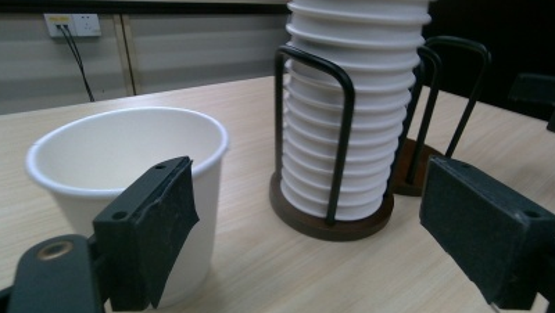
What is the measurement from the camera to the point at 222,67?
5.321 ft

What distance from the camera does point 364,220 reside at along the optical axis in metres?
0.230

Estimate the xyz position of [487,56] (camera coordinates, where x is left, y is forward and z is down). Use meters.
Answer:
(-0.186, 0.262, -0.089)

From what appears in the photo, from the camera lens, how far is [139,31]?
1.317m

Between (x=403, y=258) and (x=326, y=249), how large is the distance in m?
0.055

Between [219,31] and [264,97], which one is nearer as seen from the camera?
[264,97]

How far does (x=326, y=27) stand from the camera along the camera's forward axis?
0.167 metres

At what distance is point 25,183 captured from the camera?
10.25 inches

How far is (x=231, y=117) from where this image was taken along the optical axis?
42.3cm

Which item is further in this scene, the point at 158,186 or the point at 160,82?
the point at 160,82

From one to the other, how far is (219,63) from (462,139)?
1409 millimetres

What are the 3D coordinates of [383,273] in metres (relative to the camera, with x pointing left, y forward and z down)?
(-0.072, 0.203, 0.079)

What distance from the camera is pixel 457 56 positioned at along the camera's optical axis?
2.649 feet

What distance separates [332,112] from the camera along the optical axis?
0.612 ft

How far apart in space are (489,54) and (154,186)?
1.000ft

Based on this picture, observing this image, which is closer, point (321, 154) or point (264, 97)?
point (321, 154)

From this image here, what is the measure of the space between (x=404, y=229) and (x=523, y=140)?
28.9 cm
